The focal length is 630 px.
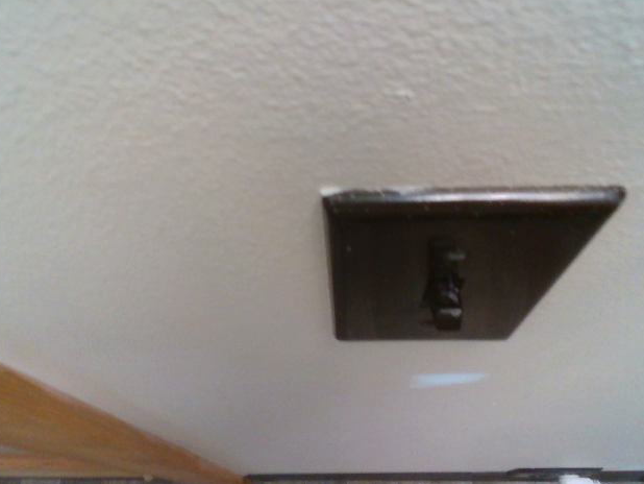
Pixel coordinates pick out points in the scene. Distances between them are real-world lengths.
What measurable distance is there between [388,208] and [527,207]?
3.5 cm

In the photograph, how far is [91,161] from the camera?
0.155 meters

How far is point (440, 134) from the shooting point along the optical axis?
0.144 meters

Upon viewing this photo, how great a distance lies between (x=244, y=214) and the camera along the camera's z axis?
0.565 ft

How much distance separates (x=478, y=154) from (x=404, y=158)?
0.056 feet

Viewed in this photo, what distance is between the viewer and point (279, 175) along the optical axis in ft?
0.518

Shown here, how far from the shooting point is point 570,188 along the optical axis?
0.522ft

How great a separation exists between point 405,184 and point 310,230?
0.109 ft

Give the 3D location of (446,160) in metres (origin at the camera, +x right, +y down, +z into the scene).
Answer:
(0.030, -0.020, 0.151)

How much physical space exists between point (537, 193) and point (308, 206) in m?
0.058

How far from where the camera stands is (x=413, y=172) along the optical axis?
0.510 feet

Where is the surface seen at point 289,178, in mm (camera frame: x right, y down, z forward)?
(-8, -16, 159)

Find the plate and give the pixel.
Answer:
[380,266]

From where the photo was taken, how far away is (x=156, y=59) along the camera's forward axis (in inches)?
5.06

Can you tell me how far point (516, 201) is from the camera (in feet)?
0.522
